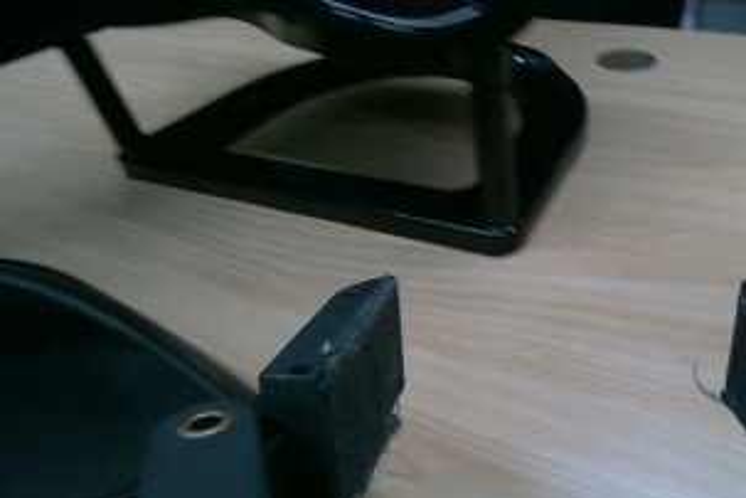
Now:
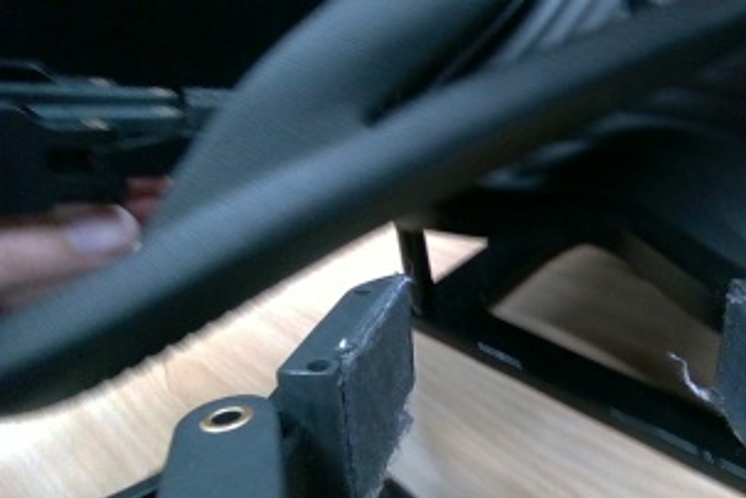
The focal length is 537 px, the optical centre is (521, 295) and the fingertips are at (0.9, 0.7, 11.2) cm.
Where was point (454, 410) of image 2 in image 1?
[162, 230]
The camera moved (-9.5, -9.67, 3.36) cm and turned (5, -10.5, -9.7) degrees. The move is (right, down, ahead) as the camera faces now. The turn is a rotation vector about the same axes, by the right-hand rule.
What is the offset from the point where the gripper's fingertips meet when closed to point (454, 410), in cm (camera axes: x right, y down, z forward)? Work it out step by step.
Match in image 1: (162, 230)
Lens distortion: small
Corrected for the turn = (162, 230) rotated by (-5, 10.5, 9.7) degrees = (303, 235)
Shift in y = 235 − 410 = -175 px
Pixels from centre = 235 − 295 = -60 px
Depth = (focal length × move down − pixels from centre × move ahead) ÷ shift = (537 × (-9.67) − (-60) × 3.36) ÷ (-175) = (-5192.79 − (-201.6)) ÷ (-175) = -4991.19 ÷ (-175) = 28.5 cm
Right of the camera = (x − centre x) × depth ÷ focal length = (454 − 521) × 28.5 ÷ 537 = -3.6 cm
Down from the camera = (y − centre y) × depth ÷ focal length = (410 − 295) × 28.5 ÷ 537 = 6.1 cm
Offset = (right, down, depth) − fingertips = (-3.6, 6.1, 28.5) − (0.9, 0.7, 11.2) = (-4.5, 5.4, 17.3) cm
Would closing now pinch that exact spot? no
